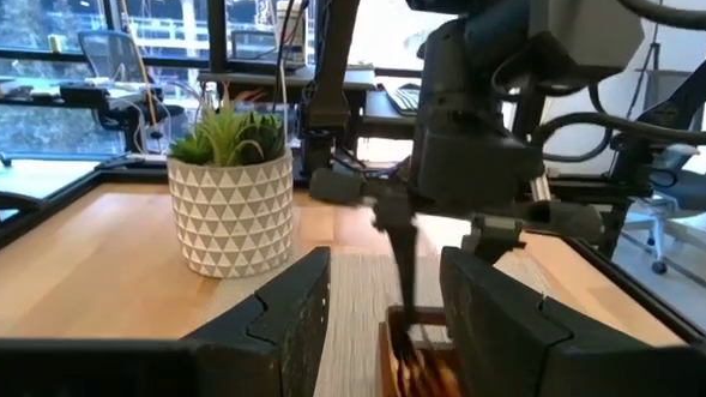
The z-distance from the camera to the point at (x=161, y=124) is 236 centimeters.
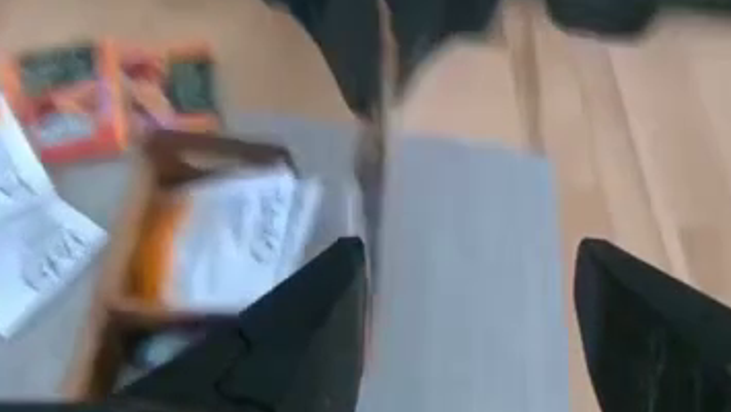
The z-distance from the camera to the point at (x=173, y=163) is 34 centimeters.
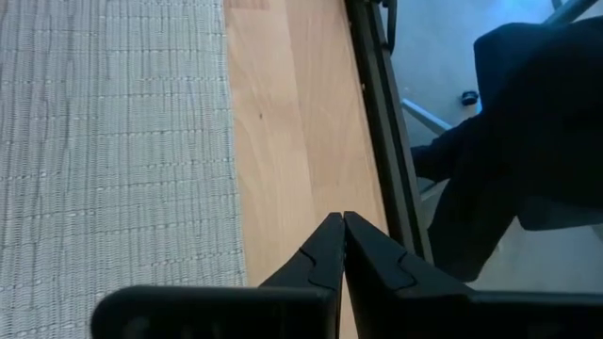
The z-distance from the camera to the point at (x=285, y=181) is 19 centimeters.
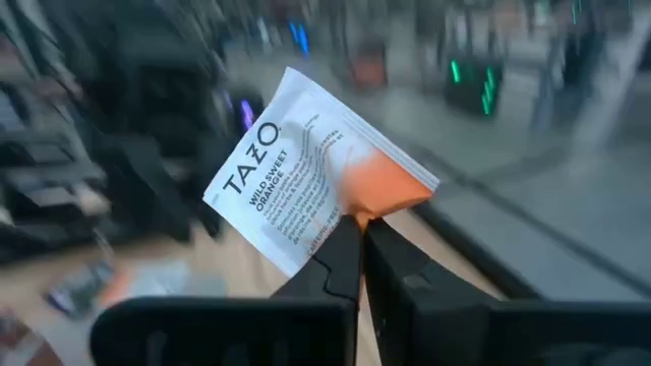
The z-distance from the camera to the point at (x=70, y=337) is 33 centimeters.
